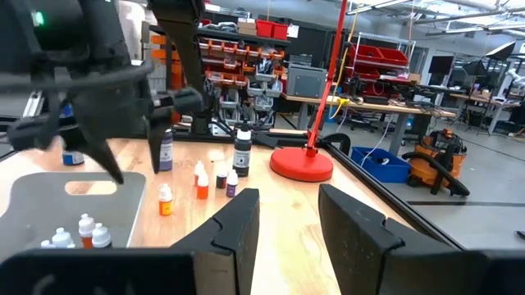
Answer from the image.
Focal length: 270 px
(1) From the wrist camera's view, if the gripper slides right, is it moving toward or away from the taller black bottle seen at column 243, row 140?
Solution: Away from
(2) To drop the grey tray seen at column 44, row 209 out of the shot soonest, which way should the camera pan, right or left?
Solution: Right
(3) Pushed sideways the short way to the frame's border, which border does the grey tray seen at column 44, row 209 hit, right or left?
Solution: Left
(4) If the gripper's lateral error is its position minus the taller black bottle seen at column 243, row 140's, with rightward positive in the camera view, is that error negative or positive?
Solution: Positive
